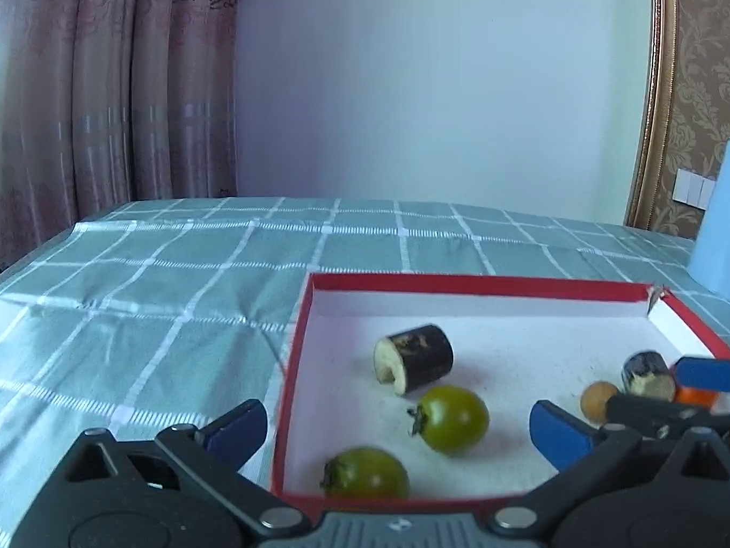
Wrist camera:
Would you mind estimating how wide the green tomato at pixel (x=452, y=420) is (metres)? I'd estimate 0.036 m.
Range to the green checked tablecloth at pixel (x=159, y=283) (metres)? Its depth is about 0.324 m.
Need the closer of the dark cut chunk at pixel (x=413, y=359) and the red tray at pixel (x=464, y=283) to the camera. I'd say the dark cut chunk.
